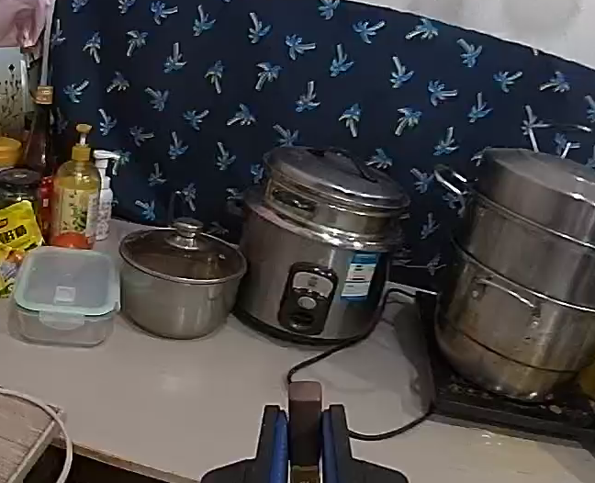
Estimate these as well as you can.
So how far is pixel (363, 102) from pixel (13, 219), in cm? 63.1 centimetres
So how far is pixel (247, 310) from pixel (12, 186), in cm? 42.8 centimetres
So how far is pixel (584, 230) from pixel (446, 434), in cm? 32.9 centimetres
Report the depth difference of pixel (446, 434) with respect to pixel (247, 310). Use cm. -14.2 centimetres
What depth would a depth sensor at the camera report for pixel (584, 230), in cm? 64.6 centimetres
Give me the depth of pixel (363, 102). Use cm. 99.1 centimetres
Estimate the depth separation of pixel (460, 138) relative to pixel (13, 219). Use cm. 17.2 centimetres
